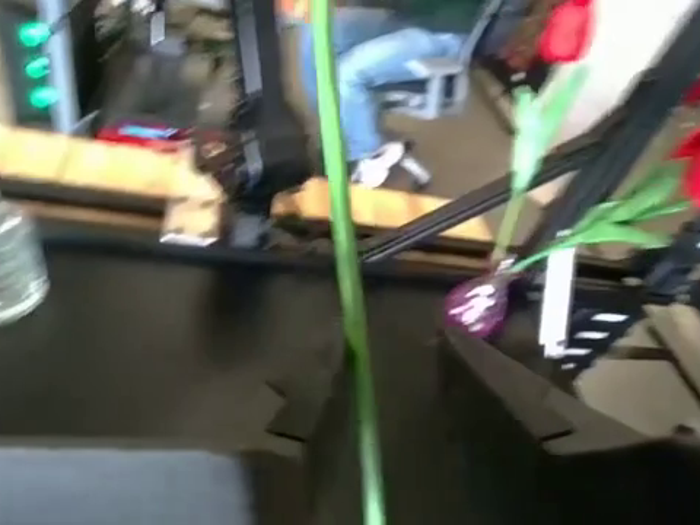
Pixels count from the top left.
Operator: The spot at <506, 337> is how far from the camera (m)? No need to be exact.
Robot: 0.56 m
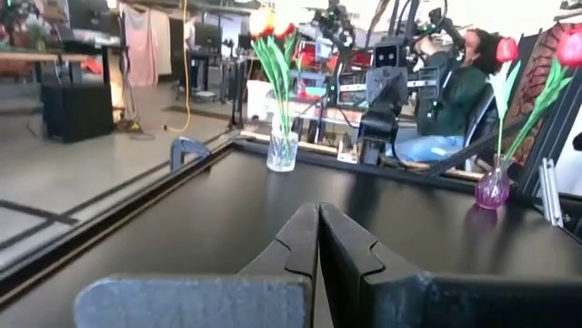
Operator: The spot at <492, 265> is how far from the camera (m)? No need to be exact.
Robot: 0.42 m
